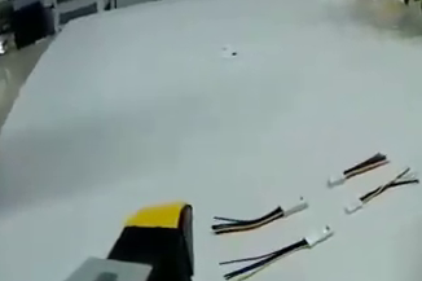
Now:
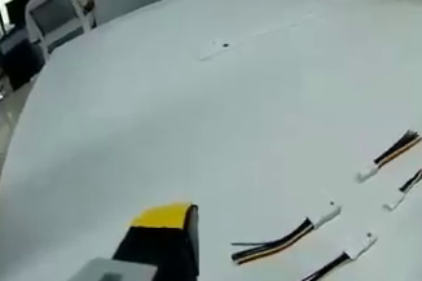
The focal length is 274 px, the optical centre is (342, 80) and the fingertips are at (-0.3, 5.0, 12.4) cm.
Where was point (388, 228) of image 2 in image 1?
[345, 226]
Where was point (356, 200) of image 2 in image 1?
[322, 200]
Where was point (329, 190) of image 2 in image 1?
[301, 189]
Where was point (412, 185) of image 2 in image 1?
[371, 197]
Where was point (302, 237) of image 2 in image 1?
[272, 221]
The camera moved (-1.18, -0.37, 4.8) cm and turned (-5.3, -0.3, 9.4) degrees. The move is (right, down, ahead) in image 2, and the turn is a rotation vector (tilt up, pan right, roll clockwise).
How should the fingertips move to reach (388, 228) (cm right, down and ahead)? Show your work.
Match in image 1: (345, 226)
Lens distortion: noticeable, but triangulation still works here
Without the rotation = (345, 226) rotated by (5.3, 0.3, -9.4) degrees = (367, 193)
Disparity in y = 193 − 228 = -35 px
Pixels from centre = 193 − 80 = 113 px
Depth = (focal length × move down − pixels from centre × move ahead) / disparity = (274 × (-0.37) − 113 × 4.8) / (-35) = (-101.38 − 542.4) / (-35) = -643.78 / (-35) = 18.4 cm
Right of the camera ≈ 3.5 cm
Down from the camera ≈ 11.2 cm
From the fingertips = (right, down, depth) − fingertips = (3.5, 11.2, 18.4) − (-0.3, 5.0, 12.4) = (3.8, 6.2, 6.0) cm
Would closing now pinch that exact spot? no
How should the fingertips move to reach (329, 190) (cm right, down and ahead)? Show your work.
Match in image 1: (301, 189)
Lens distortion: too large to triangulate
Depth by eye ≈ 21.6 cm
Right of the camera ≈ -1.0 cm
Down from the camera ≈ 9.2 cm
From the fingertips = (right, down, depth) − fingertips = (-1.0, 9.2, 21.6) − (-0.3, 5.0, 12.4) = (-0.7, 4.2, 9.2) cm
Would closing now pinch that exact spot? no
